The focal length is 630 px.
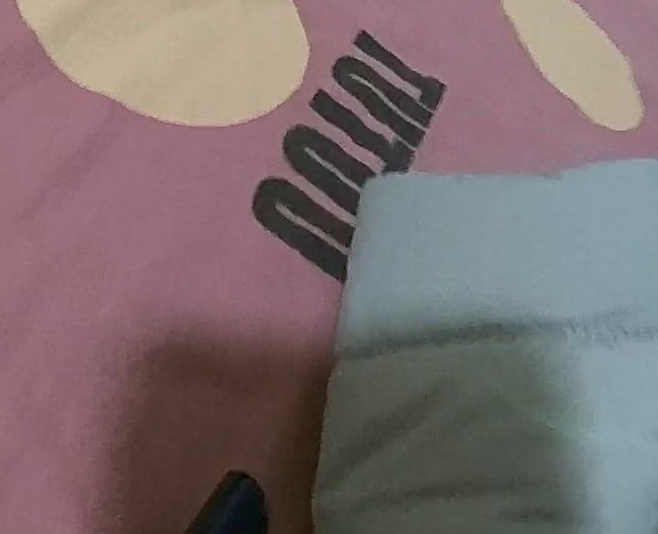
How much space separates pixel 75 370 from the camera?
0.125 meters

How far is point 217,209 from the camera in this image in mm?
161

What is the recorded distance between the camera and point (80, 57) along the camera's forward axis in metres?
0.158

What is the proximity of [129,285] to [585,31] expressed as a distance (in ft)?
1.031

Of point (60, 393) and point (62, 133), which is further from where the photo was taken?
point (62, 133)

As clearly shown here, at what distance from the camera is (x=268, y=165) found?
176mm

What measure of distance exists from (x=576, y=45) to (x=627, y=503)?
0.291 m

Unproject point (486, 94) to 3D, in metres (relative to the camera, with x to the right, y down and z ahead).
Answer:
(0.062, -0.072, 0.247)

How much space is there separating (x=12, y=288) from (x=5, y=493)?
43mm

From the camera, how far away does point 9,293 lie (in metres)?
0.124

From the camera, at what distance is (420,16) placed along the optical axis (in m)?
0.250

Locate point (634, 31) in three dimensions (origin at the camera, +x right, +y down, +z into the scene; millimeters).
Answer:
(210, -176, 393)

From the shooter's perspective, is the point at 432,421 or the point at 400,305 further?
the point at 400,305

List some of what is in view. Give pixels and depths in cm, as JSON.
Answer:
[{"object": "folded light-blue padded garment", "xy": [576, 474], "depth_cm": 10.5}]

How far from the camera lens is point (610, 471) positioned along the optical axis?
0.105 metres

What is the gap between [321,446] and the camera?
13.8 cm

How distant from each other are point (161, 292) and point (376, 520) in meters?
0.070

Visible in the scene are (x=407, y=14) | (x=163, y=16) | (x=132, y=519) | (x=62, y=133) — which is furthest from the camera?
(x=407, y=14)
